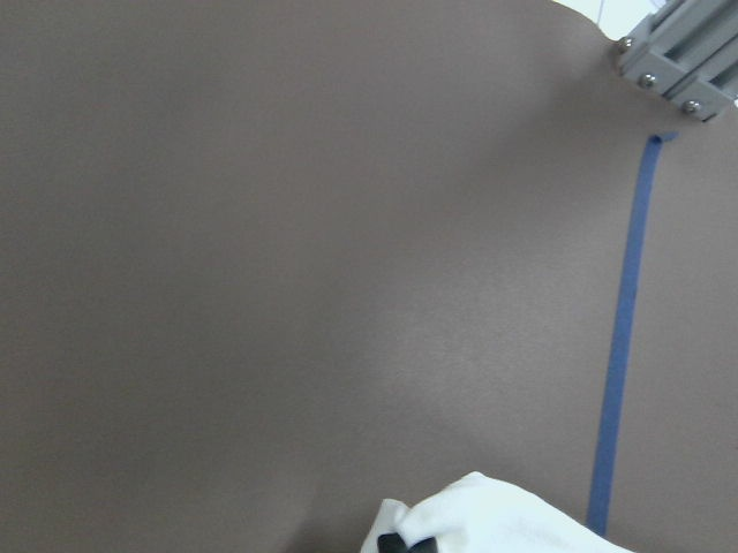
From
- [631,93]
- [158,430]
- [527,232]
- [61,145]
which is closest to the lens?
[158,430]

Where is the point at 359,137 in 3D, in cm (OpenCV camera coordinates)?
(-0.5, -6.7, 25.3)

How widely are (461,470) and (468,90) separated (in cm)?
19.1

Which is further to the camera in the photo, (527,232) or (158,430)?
(527,232)

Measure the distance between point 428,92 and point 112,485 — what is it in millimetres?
224

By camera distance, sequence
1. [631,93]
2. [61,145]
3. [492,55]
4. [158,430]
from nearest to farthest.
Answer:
1. [158,430]
2. [61,145]
3. [492,55]
4. [631,93]

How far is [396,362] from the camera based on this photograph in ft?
0.723

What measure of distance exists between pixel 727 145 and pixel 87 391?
1.228 ft

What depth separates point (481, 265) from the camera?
24.9 cm

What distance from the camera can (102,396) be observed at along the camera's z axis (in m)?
0.184

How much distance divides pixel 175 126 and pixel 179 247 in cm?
5.6

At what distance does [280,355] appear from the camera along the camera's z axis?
0.207 metres

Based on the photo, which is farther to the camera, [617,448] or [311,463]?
[617,448]

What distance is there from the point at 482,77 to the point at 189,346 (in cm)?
20.7

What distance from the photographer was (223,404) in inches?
7.66

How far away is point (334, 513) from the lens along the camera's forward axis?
0.193m

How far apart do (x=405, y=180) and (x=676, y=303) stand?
0.510ft

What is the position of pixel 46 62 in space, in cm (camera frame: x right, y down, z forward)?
(-13.3, -8.9, 21.9)

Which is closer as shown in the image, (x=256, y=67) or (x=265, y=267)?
(x=265, y=267)

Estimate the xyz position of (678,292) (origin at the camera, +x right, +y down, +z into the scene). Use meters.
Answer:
(0.162, 0.007, 0.279)

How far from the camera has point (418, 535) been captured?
0.163 m

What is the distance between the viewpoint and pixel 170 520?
0.581 feet

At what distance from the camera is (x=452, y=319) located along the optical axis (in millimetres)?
235
